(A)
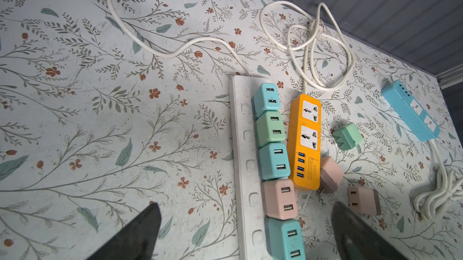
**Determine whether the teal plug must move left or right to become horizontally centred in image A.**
Left

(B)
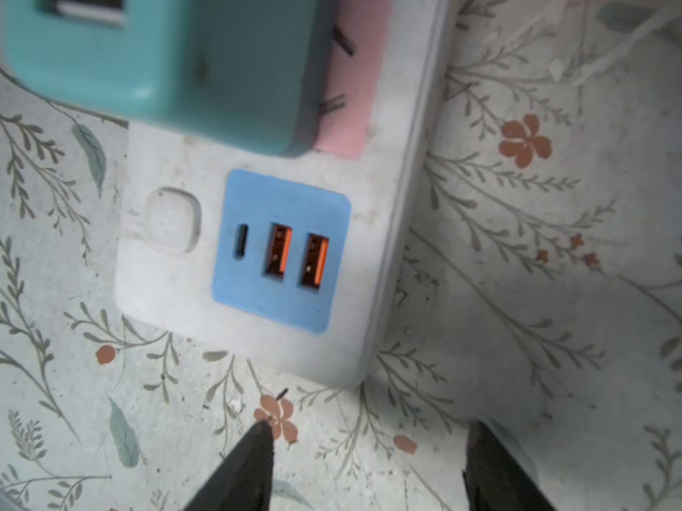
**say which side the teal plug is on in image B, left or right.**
Left

